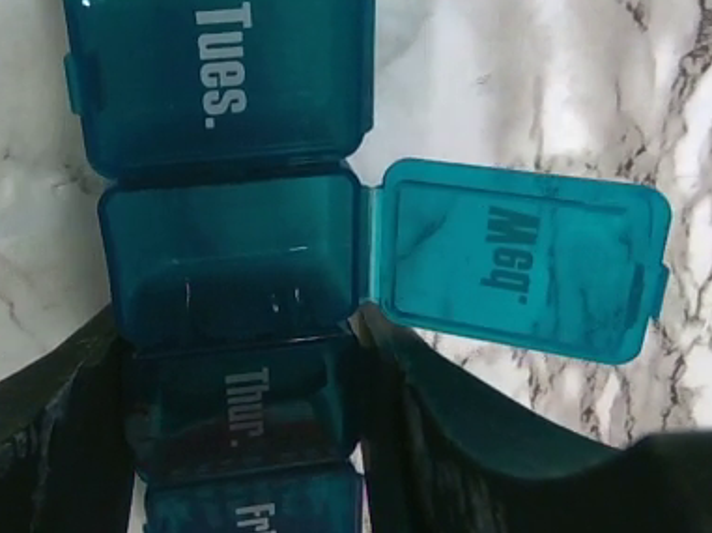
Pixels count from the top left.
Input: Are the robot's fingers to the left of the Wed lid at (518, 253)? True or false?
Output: true
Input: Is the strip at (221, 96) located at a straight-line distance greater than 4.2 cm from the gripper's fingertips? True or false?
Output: true
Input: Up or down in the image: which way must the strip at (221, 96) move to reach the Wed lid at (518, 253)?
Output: down
